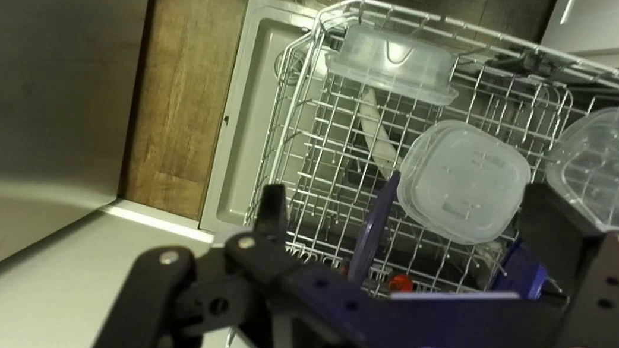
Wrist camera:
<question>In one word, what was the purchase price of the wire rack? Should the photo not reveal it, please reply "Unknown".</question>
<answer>Unknown</answer>
<question>In terms of depth, which comes first from the camera: the spot at pixel x=289, y=40 or the spot near x=182, y=120?</question>
<answer>The spot at pixel x=289, y=40</answer>
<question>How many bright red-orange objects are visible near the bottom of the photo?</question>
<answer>One</answer>
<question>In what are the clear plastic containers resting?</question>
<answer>In a wire dish rack</answer>
<question>Is the spot at pixel x=414, y=126 in front of the spot at pixel x=2, y=269, as seen from the camera? Reply YES or NO.</question>
<answer>YES</answer>
<question>Depth of the spot at pixel x=446, y=76 from the viewer? Give it in meters. Round it.</question>
<answer>0.49 m</answer>
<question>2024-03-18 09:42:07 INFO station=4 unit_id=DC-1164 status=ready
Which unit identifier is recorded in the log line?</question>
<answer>DC-1164</answer>
<question>Estimate depth: the spot at pixel x=322, y=6. Give it in meters. Round it.</question>
<answer>1.09 m</answer>
